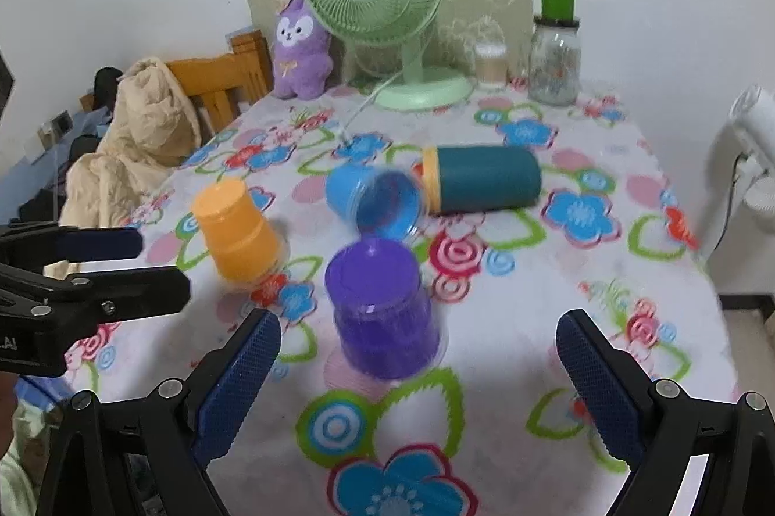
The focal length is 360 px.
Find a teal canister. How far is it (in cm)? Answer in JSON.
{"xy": [464, 179], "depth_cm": 31.3}
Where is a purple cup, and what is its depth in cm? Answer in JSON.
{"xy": [386, 325], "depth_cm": 18.2}
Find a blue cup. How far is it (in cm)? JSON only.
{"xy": [383, 202], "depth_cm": 32.3}
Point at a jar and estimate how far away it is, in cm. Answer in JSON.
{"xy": [554, 47], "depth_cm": 46.3}
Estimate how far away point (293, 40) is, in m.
0.590
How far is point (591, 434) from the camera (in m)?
0.169
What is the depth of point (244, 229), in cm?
26.9
